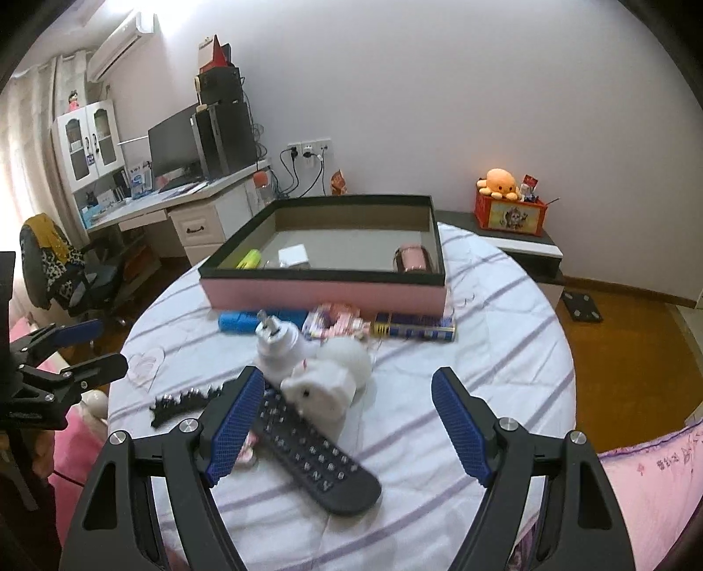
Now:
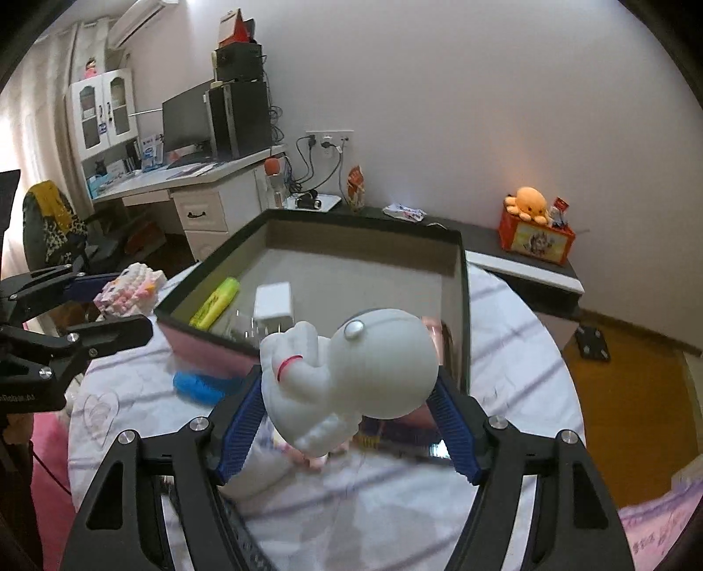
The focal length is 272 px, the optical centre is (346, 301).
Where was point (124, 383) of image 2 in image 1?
[167, 338]
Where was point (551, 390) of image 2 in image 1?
[520, 292]
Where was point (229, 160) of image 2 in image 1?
[220, 177]
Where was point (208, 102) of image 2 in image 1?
[195, 124]
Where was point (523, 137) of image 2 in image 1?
[486, 124]
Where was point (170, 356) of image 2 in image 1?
[210, 311]
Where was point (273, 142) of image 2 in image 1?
[258, 158]
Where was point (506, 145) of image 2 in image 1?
[472, 134]
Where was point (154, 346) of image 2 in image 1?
[193, 306]
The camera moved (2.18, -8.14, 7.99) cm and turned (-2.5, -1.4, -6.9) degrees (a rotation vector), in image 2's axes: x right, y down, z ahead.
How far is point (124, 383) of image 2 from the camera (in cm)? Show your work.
In image 1: (167, 338)
Lens distortion: too large to triangulate
Depth ≈ 20.9 cm
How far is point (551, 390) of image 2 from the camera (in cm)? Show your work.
In image 1: (520, 292)
Lens distortion: too large to triangulate
Depth ≈ 19.3 cm
